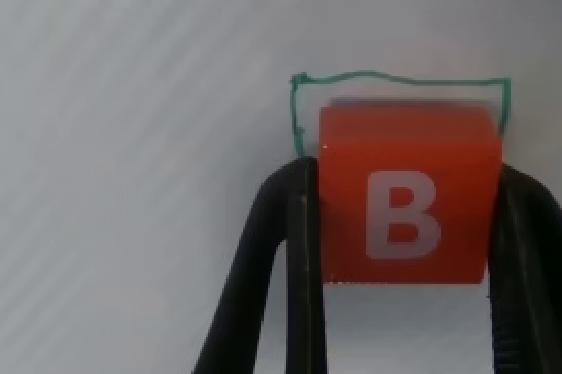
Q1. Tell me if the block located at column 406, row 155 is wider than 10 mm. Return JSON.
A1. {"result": true}

